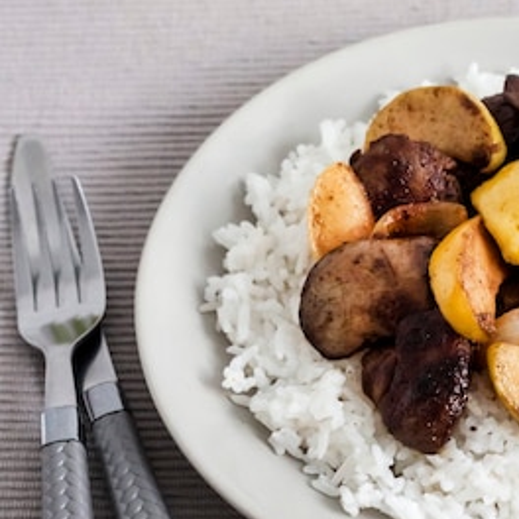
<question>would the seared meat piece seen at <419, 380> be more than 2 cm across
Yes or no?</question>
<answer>yes</answer>
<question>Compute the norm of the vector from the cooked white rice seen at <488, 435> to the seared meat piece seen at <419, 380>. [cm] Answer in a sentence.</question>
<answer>The distance separating the cooked white rice seen at <488, 435> and the seared meat piece seen at <419, 380> is roughly 3.4 cm.</answer>
